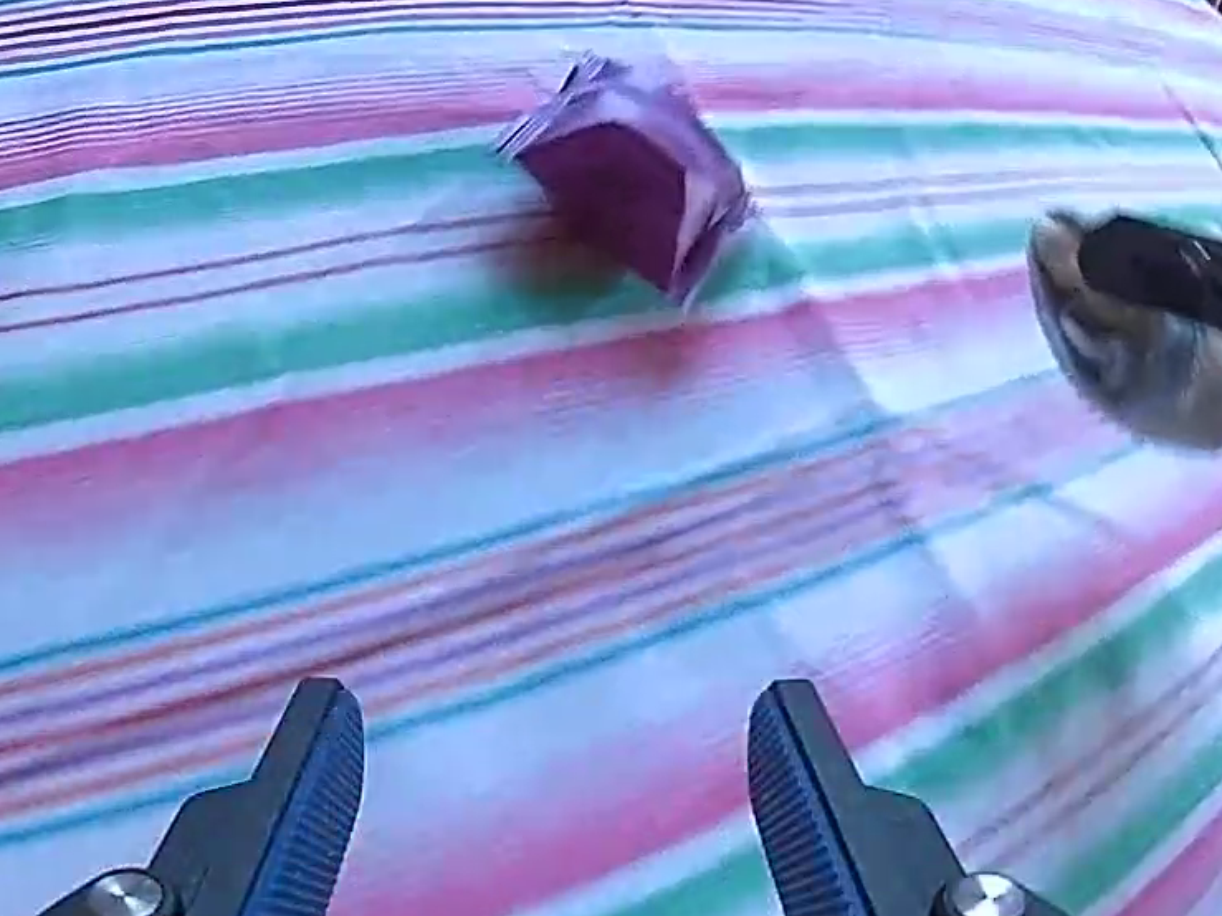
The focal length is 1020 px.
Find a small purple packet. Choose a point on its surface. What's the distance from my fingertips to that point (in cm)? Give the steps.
Where the fingertips would meet: at (551, 694), depth ≈ 13.1 cm
Small purple packet: at (644, 184), depth ≈ 23.5 cm
Forward = object depth − fingertip depth = 23.5 − 13.1 = 10.4 cm
Right of the fingertips ≈ 2.2 cm
Down from the fingertips ≈ -9.3 cm
Total distance = √(forward² + right² + down²) = √(10.4² + 2.2² + (-9.3)²) = 14.1 cm
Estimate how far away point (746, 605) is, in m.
0.214
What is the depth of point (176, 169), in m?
0.221
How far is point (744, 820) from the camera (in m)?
0.189
